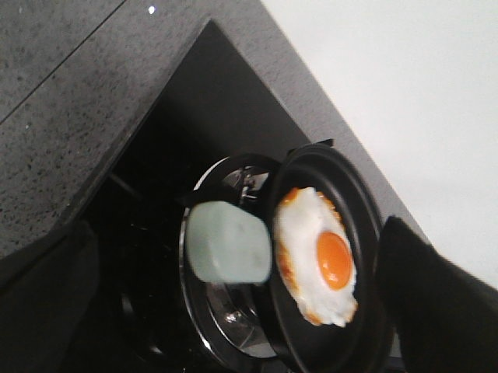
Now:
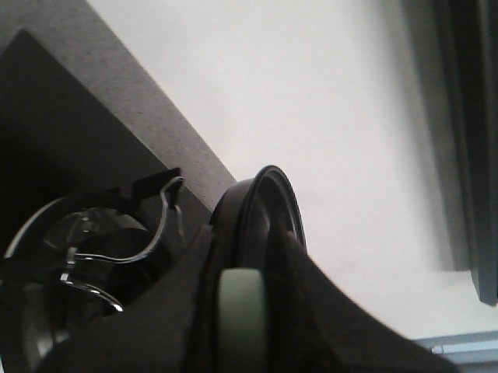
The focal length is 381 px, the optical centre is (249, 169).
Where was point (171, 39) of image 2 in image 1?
[327, 24]
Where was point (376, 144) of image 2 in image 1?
out of view
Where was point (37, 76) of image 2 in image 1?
[220, 58]
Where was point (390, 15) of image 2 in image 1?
out of view
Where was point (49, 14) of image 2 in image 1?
[229, 8]
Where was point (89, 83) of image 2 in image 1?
[255, 66]
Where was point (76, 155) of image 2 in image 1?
[244, 124]
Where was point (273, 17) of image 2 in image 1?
out of view
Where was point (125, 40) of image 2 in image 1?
[285, 29]
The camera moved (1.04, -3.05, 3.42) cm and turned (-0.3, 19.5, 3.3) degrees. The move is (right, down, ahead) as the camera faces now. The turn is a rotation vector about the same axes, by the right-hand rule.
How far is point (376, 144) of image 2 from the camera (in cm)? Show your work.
Match in image 1: out of view, so can't triangulate
Depth ≈ 52.4 cm
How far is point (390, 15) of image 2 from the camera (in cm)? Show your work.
Match in image 1: out of view, so can't triangulate
Depth ≈ 38.4 cm
